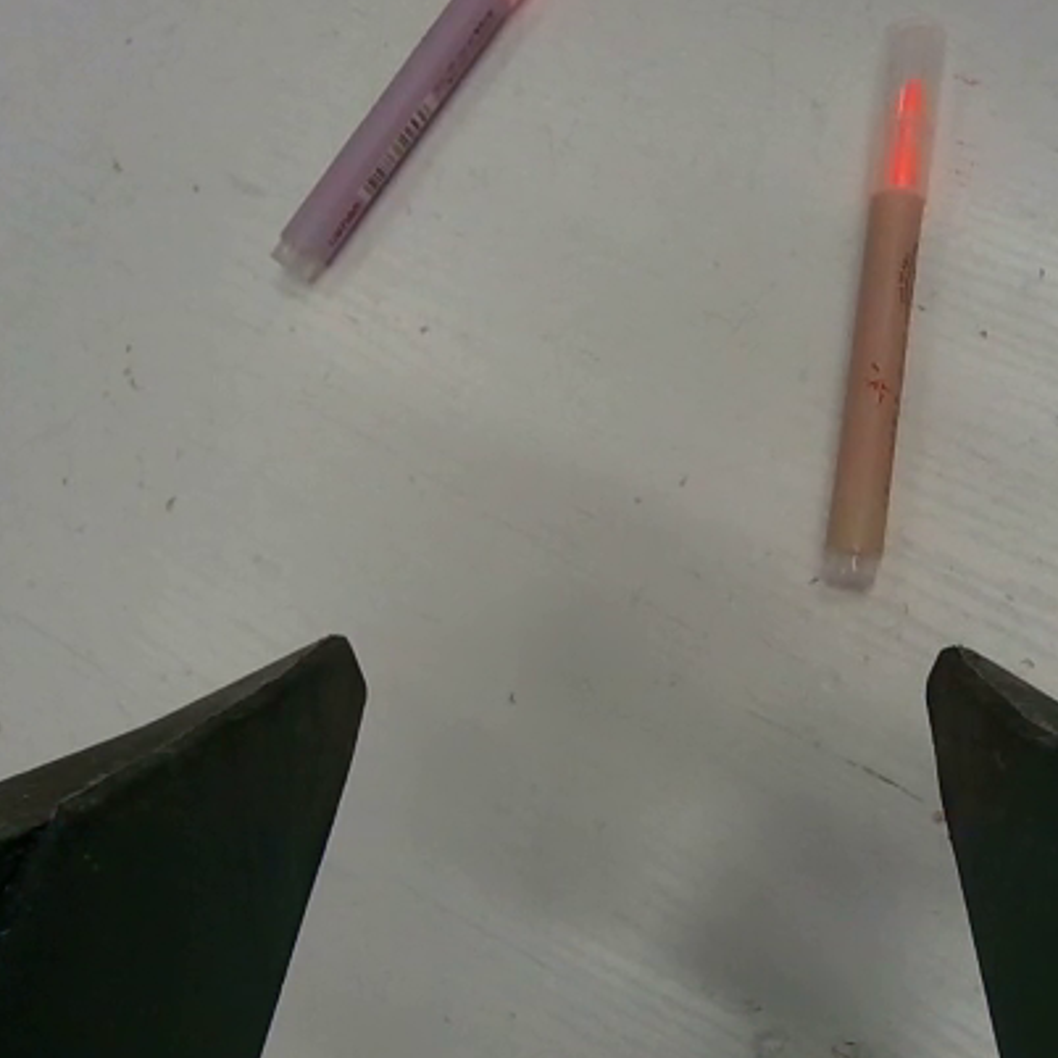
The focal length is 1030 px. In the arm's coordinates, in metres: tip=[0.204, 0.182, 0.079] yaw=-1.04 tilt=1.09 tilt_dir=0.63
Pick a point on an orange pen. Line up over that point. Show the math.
Orange pen: at (909, 101)
Going straight down, the gripper lands at: (710, 699)
Gap right in the image ≈ 0.044 m
Gap up in the image ≈ 0.124 m
Image right, in the arm's axes = (cos(yaw), sin(yaw)) = (cos(-1.04), sin(-1.04)) = (0.506, -0.862)
Image up, in the arm's axes = (-sin(yaw), cos(yaw)) = (0.862, 0.506)
Move = gap right × image right + gap up × image up = 0.044 × (0.506, -0.862) + 0.124 × (0.862, 0.506) = (0.129, 0.025) m
Goal = tip + move = (0.204, 0.182) + (0.129, 0.025) = (0.333, 0.207) m
Length of the move = √(0.129² + 0.025²) = 0.131 m
Lined up already (within 0.02 m)? 0.131 ≥ 0.02, so no
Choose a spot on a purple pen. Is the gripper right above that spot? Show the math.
Purple pen: at (335, 214)
Going straight down, the gripper lands at: (710, 699)
Gap right in the image ≈ -0.085 m
Gap up in the image ≈ 0.109 m
Image right, in the arm's axes = (cos(yaw), sin(yaw)) = (cos(-1.04), sin(-1.04)) = (0.506, -0.862)
Image up, in the arm's axes = (-sin(yaw), cos(yaw)) = (0.862, 0.506)
Move = gap right × image right + gap up × image up = -0.085 × (0.506, -0.862) + 0.109 × (0.862, 0.506) = (0.051, 0.128) m
Goal = tip + move = (0.204, 0.182) + (0.051, 0.128) = (0.255, 0.310) m
Length of the move = √(0.051² + 0.128²) = 0.138 m
Lined up (within 0.02 m)? 0.138 ≥ 0.02, so no
